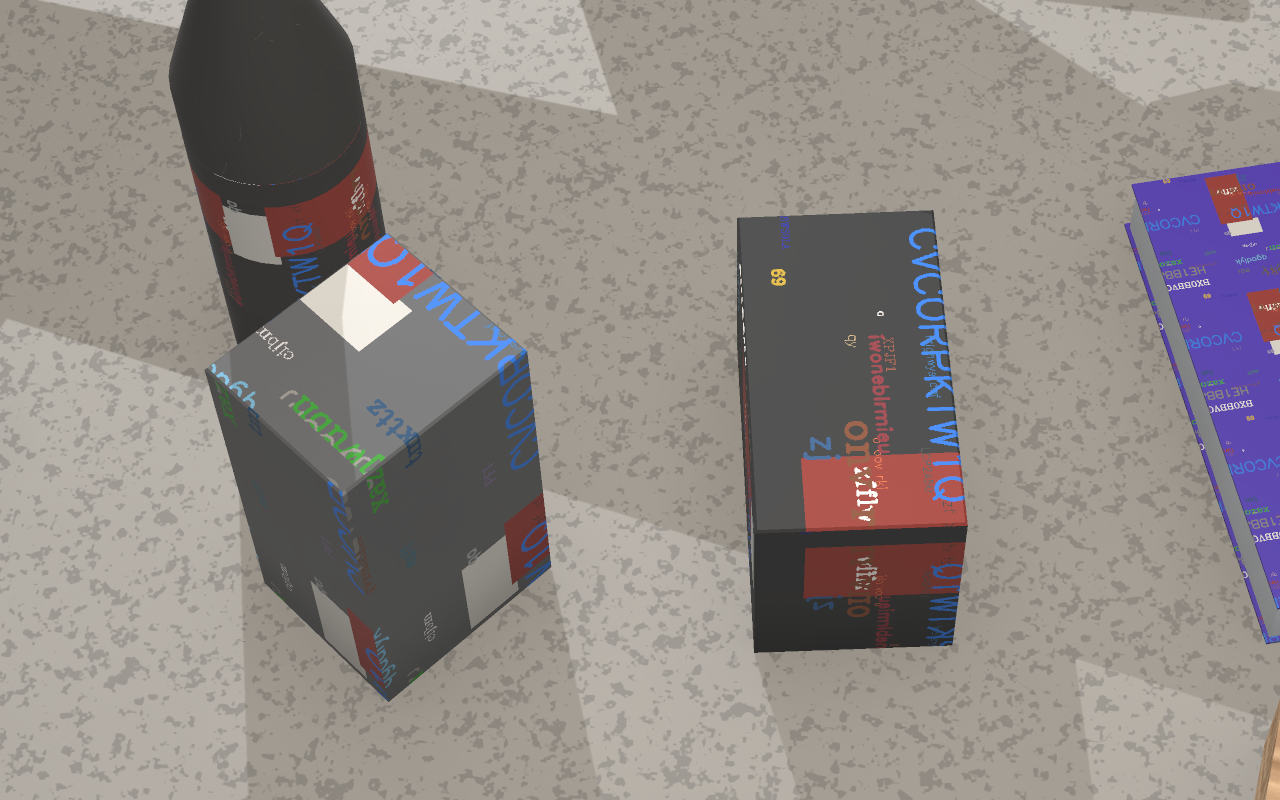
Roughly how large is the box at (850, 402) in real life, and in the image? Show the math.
Actual span ≈ 14.5 cm
Edges: (840, 214), (864, 648)
Span in the image = √((864 − 840)² + (648 − 214)²) = 435 px
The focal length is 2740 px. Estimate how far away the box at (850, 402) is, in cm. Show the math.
Distance = focal length × actual span / span in the image = 2740 × 14.5 / 435 = 91.3 cm
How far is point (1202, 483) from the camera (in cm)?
94.3
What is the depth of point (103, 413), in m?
0.974
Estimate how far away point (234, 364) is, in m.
0.826
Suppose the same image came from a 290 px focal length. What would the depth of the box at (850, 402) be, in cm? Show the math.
Distance = focal length × actual span / span in the image = 290 × 14.5 / 435 = 9.7 cm
